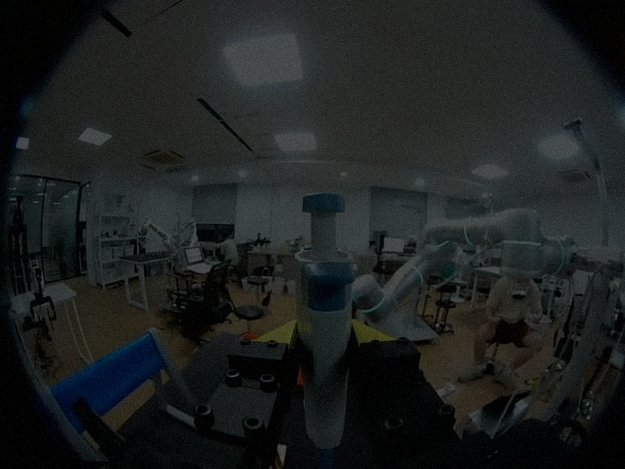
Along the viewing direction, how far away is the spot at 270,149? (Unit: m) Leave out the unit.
3.27
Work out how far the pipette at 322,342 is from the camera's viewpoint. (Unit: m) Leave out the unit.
0.08
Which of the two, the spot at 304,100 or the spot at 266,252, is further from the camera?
spot at 266,252
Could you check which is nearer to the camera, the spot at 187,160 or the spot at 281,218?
spot at 187,160
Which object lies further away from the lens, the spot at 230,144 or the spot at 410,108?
spot at 230,144
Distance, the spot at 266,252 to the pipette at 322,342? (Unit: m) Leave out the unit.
4.07
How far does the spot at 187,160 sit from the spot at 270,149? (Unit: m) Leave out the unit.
1.89
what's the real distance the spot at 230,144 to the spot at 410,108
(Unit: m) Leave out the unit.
2.75
